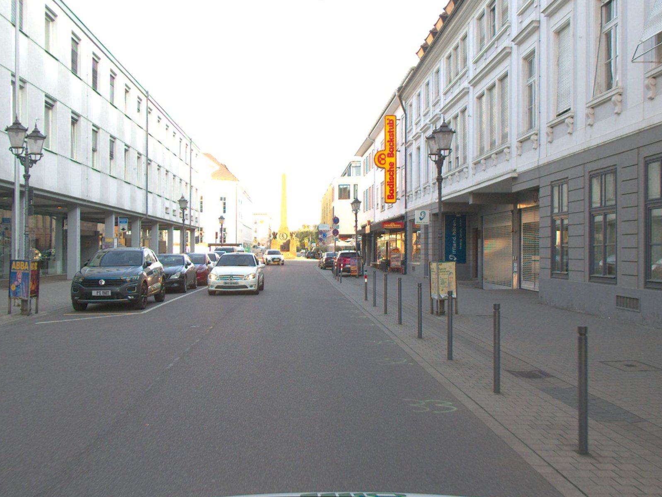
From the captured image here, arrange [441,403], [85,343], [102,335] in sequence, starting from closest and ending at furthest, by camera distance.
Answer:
1. [441,403]
2. [85,343]
3. [102,335]

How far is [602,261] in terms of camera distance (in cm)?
1625

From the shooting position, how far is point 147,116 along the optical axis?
148ft

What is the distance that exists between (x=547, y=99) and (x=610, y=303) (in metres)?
6.51

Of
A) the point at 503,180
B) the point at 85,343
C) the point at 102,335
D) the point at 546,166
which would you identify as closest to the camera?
the point at 85,343

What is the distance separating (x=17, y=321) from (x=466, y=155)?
19.7m

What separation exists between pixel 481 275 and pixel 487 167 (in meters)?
8.73

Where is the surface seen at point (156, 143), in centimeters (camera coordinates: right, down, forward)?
(-1269, -724, 4832)

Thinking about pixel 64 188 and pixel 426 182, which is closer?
pixel 64 188

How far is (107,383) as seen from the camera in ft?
24.7

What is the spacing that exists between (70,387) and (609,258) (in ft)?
40.9

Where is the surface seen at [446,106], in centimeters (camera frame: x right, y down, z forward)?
(537, -627, 3109)

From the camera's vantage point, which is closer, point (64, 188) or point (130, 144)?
point (64, 188)

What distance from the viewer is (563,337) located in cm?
1198

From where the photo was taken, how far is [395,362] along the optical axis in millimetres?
9243

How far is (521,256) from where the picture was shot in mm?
26858

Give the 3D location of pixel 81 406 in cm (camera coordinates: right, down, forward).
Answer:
(-243, 147, 646)

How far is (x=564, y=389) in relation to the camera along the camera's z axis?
7.78 meters

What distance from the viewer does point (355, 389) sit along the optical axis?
24.4ft

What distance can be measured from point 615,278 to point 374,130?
4271 cm

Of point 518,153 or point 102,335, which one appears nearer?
point 102,335

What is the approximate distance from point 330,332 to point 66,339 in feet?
15.5

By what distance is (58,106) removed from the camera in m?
28.2
